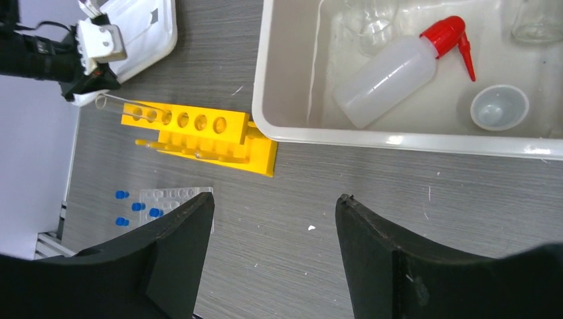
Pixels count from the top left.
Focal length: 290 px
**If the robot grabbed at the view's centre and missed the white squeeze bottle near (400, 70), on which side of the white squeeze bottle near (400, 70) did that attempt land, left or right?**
Left.

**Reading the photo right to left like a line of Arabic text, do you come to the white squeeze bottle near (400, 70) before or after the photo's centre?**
Before.

